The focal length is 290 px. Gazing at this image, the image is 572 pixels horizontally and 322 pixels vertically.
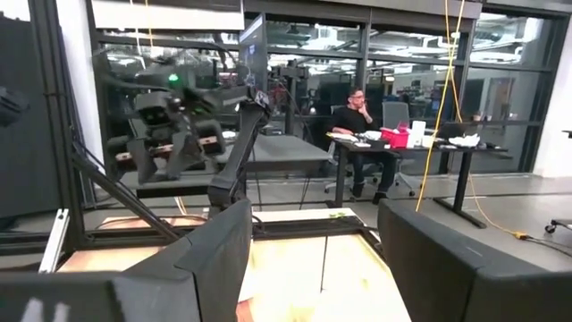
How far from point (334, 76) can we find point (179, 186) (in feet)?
11.515

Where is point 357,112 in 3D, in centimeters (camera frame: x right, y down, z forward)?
(75.8, -56.6, 330.9)

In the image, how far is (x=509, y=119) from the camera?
470.1 cm

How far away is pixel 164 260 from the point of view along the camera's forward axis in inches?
2.40

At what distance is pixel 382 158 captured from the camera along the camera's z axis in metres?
3.362

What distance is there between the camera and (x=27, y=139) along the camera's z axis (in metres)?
2.566

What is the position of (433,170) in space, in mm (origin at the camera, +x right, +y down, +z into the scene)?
(2348, 143, 4722)

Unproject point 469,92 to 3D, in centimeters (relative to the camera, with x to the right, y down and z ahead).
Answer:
(281.8, -108.9, 451.6)

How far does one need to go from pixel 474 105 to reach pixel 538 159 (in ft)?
4.740

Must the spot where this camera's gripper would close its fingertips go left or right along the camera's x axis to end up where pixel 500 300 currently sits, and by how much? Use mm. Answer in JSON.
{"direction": "right", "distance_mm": 28}

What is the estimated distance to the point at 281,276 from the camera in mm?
623

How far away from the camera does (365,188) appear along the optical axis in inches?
155.12

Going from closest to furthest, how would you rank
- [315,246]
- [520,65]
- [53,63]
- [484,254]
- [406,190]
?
[484,254] → [53,63] → [315,246] → [406,190] → [520,65]

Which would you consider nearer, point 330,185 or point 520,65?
point 330,185

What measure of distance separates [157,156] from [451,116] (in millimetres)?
4797

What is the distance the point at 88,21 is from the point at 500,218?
5.099 m

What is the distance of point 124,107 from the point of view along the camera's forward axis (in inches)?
140.39

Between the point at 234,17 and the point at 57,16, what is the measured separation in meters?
3.216

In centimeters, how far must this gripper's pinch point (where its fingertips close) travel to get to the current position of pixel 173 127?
43.1

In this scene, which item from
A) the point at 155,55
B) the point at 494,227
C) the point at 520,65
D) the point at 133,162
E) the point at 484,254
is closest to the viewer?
the point at 484,254

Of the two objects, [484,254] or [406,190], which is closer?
[484,254]

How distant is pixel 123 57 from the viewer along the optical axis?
11.212 feet

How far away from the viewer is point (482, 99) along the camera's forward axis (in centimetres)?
456.8

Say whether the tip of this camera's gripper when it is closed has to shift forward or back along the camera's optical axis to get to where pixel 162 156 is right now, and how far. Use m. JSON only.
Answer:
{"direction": "forward", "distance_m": 0.363}

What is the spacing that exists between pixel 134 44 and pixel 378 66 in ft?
10.618

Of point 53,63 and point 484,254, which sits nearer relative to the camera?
point 484,254

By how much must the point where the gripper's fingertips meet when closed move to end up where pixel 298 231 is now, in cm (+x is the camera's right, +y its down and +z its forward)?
(1.0, 17.6, 70.1)
